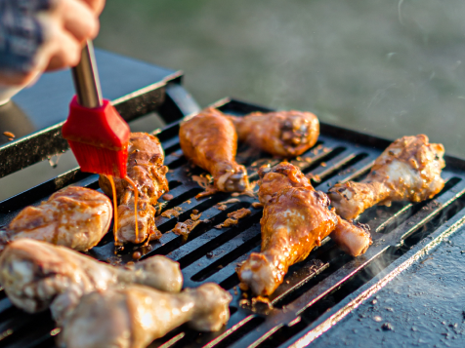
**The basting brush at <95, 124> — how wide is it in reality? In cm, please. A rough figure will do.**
4 cm.

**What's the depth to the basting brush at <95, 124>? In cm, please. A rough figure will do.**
67 cm.

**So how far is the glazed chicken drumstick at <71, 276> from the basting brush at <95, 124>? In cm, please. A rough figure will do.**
11 cm.

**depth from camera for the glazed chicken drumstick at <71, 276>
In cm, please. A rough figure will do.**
62 cm.

